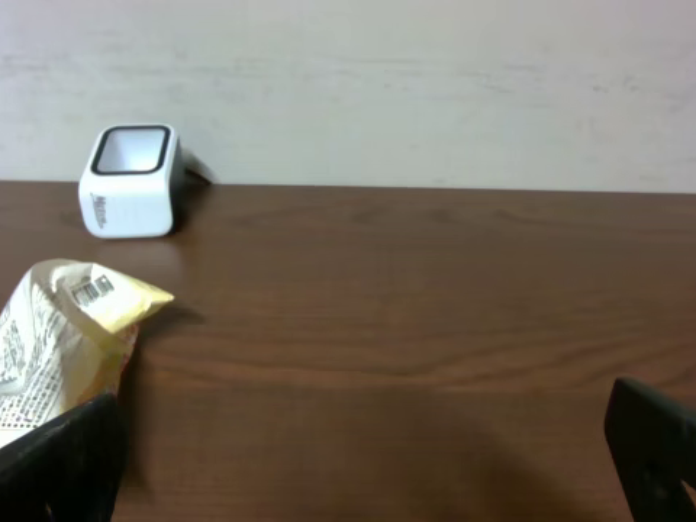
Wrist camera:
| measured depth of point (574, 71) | 0.512 m |
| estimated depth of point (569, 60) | 0.506 m |
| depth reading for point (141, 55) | 0.531 m |
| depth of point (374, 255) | 0.453 m |
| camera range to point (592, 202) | 0.553 m |
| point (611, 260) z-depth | 0.445 m |
